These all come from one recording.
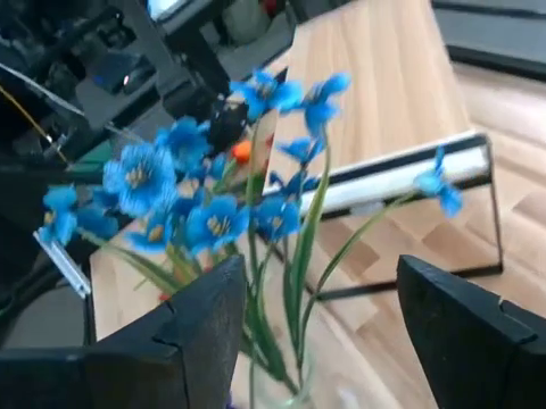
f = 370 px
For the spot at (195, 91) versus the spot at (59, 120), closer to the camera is the spot at (195, 91).
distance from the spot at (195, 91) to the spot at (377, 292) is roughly 49.9 cm
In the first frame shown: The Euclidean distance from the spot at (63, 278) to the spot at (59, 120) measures 313.8 cm.
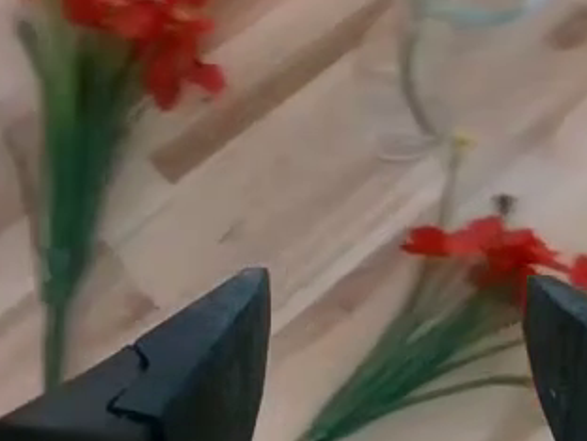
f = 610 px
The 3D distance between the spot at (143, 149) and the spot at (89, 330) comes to 8.8 cm.
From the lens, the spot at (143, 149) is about 30.4 cm away.
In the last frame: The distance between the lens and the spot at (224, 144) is 30.5 cm.
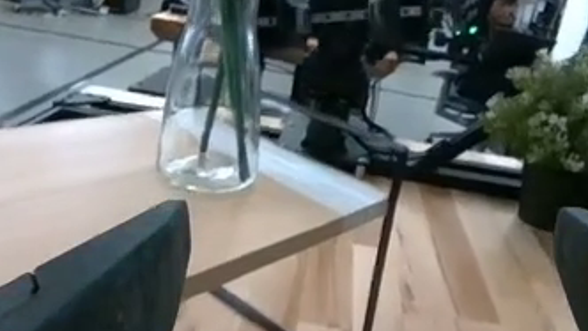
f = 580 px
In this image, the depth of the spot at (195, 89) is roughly 30.7 cm.
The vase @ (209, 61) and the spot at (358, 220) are 12.2 cm apart.
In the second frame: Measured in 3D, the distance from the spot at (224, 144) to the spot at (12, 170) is 10.2 cm.
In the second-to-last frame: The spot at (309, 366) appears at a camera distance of 28.8 cm.
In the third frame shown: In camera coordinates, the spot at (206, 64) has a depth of 30.3 cm.
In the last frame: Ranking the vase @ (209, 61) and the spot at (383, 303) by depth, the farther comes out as the spot at (383, 303).
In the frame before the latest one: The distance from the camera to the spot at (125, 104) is 29.9 cm.
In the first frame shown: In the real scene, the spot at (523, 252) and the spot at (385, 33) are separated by 30.8 cm, point to point.
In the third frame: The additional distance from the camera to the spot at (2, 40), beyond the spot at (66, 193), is 406.4 cm.
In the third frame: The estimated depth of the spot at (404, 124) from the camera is 348.7 cm.
